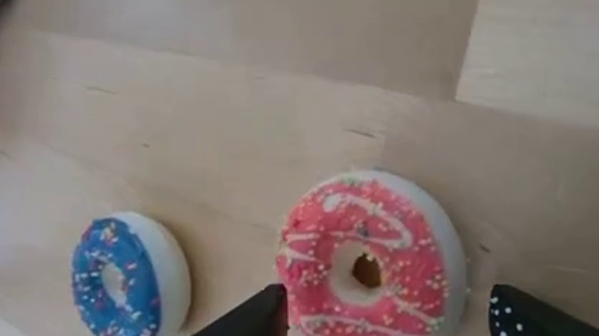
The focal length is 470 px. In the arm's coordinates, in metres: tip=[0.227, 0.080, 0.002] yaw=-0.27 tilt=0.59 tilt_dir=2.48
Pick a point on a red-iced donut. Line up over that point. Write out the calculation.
Red-iced donut: pixel (368, 267)
Spot straight below the gripper: (398, 306)
Offset right in the image ≈ -0.010 m
Offset up in the image ≈ 0.008 m
Image right, in the arm's axes = (cos(yaw), sin(yaw)) = (cos(-0.27), sin(-0.27)) = (0.964, -0.267)
Image up, in the arm's axes = (-sin(yaw), cos(yaw)) = (0.267, 0.964)
Move = offset right * image right + offset up * image up = -0.010 * (0.964, -0.267) + 0.008 * (0.267, 0.964) = (-0.008, 0.010) m
New position = tip + move = (0.227, 0.080) + (-0.008, 0.010) = (0.219, 0.090) m
Distance to move = sqrt((-0.008)^2 + 0.010^2) = 0.013 m
Lined up already (within 0.02 m)? 0.013 < 0.02, so yes
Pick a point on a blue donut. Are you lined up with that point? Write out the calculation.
Blue donut: pixel (127, 280)
Spot straight below the gripper: (398, 306)
Offset right in the image ≈ -0.092 m
Offset up in the image ≈ -0.005 m (as if seen from straight overhead; perspective puts the point's pixel above the landing spot)
Image right, in the arm's axes = (cos(yaw), sin(yaw)) = (cos(-0.27), sin(-0.27)) = (0.964, -0.267)
Image up, in the arm's axes = (-sin(yaw), cos(yaw)) = (0.267, 0.964)
Move = offset right * image right + offset up * image up = -0.092 * (0.964, -0.267) + (-0.005) * (0.267, 0.964) = (-0.090, 0.020) m
New position = tip + move = (0.227, 0.080) + (-0.090, 0.020) = (0.137, 0.100) m
Distance to move = sqrt((-0.090)^2 + 0.020^2) = 0.092 m
Lined up (within 0.02 m)? 0.092 >= 0.02, so no
